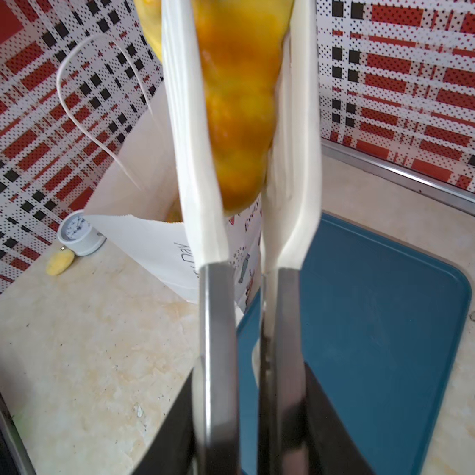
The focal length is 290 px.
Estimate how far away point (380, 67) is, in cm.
45.9
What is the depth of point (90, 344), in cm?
50.8
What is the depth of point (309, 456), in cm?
6.2
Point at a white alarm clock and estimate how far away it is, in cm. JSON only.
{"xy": [78, 234], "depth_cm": 59.4}
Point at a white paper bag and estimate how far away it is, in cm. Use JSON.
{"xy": [123, 226], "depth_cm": 28.2}
